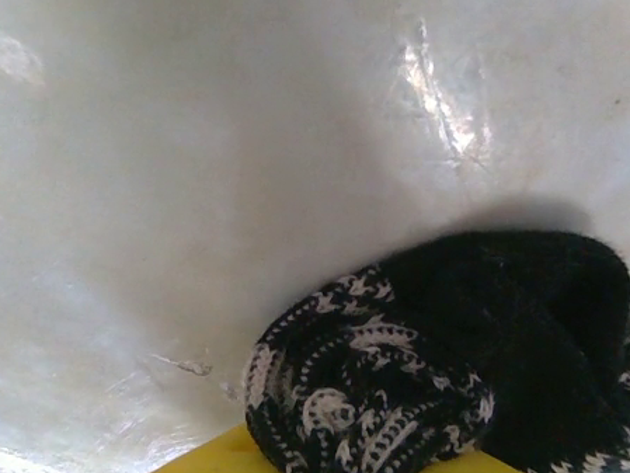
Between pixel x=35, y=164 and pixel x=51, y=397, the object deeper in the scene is pixel x=51, y=397.
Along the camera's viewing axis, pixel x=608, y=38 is 6.7 cm out.
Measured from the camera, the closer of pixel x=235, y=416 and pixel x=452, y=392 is pixel x=452, y=392.
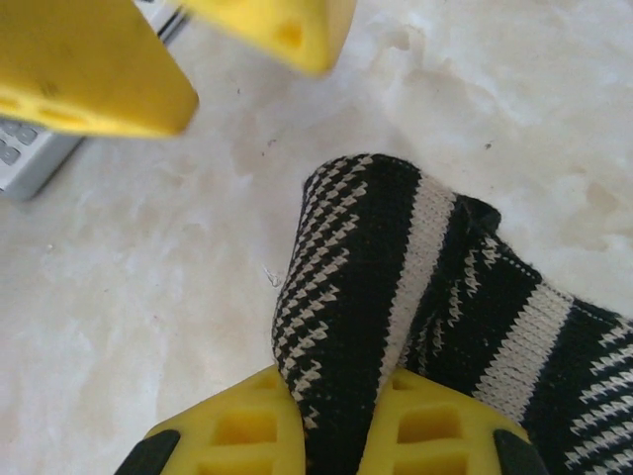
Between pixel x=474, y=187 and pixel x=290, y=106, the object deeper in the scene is pixel x=290, y=106.
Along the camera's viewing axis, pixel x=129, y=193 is 16.6 cm out.
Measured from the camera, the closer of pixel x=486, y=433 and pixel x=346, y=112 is pixel x=486, y=433.
